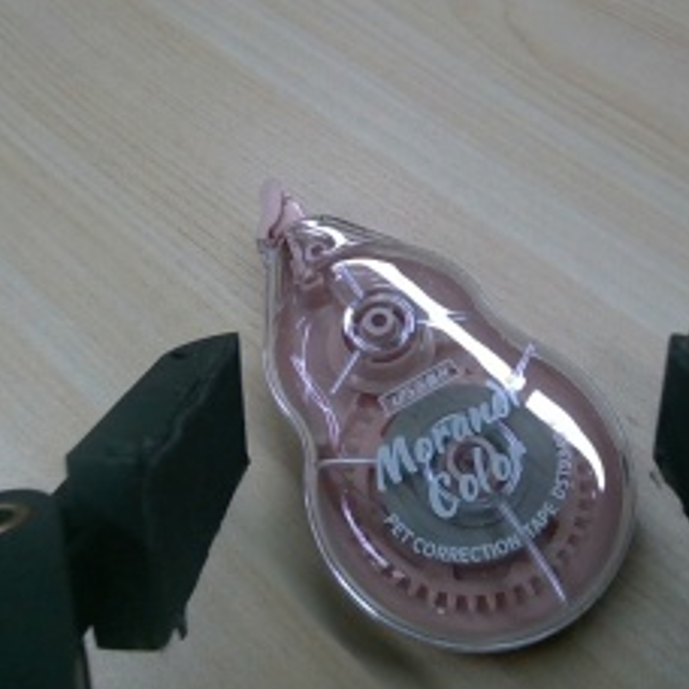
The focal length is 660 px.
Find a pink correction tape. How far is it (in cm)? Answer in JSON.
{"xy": [469, 475], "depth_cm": 9.1}
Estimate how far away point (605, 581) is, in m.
0.101
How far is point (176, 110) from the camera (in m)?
0.157
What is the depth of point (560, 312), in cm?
13.1
